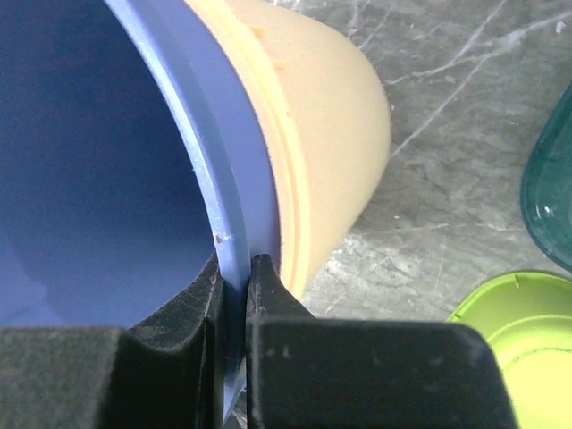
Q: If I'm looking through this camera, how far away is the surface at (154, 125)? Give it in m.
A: roughly 0.283 m
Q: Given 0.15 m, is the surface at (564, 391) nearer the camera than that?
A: no
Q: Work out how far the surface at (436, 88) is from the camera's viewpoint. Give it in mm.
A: roughly 370 mm
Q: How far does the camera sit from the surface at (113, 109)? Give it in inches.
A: roughly 10.5 in
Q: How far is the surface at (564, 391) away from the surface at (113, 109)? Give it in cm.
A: roughly 37.9 cm
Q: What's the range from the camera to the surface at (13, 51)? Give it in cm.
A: roughly 21.4 cm
